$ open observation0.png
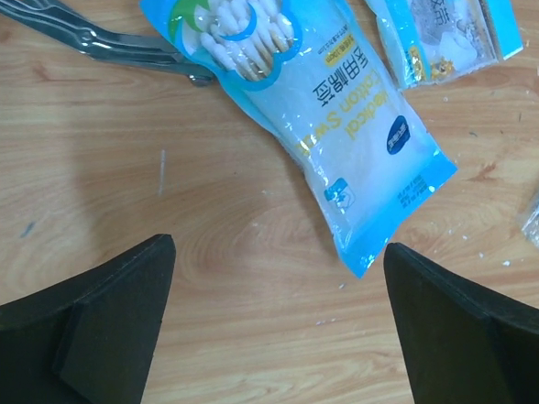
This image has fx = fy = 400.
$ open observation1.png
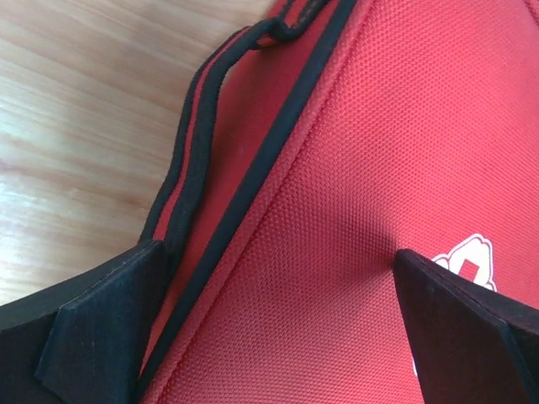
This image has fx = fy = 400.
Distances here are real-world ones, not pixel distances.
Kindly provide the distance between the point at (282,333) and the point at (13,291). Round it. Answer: roughly 13 centimeters
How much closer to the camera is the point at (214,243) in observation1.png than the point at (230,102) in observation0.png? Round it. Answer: 8 centimeters
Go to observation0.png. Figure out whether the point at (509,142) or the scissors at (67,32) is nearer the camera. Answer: the scissors at (67,32)
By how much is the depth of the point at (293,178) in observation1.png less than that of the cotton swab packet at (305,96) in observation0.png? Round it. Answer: 7 centimeters
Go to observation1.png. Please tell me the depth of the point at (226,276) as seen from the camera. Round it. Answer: roughly 12 centimeters
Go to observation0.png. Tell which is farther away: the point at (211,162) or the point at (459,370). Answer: the point at (211,162)
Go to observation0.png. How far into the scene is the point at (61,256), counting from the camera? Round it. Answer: roughly 19 centimeters
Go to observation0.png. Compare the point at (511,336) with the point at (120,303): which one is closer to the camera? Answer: the point at (511,336)
